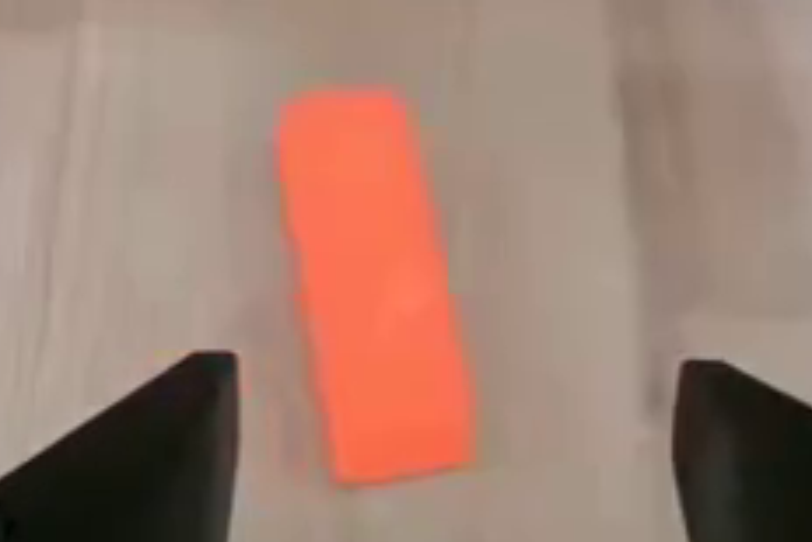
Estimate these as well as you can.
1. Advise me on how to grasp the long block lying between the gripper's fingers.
Line the fingers up with its two long sides and close them gently around its middle.
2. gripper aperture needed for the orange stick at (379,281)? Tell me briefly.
I'd estimate 0.024 metres.
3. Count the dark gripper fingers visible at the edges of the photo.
Two gripper fingers
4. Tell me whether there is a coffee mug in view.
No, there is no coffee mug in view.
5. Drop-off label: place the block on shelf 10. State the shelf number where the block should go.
Shelf 10
